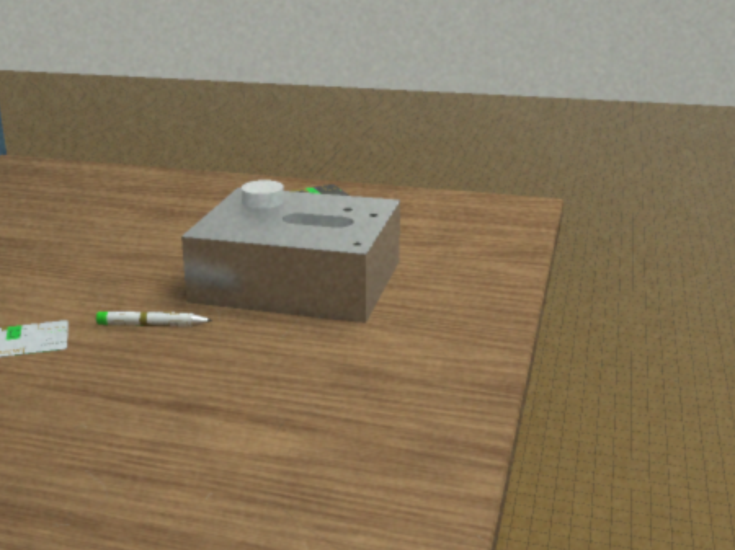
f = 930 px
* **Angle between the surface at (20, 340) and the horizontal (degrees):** 0
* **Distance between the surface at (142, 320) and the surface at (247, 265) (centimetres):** 10.2
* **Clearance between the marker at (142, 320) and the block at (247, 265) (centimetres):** 3.7
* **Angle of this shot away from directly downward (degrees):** 66
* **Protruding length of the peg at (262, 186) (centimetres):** 1.5
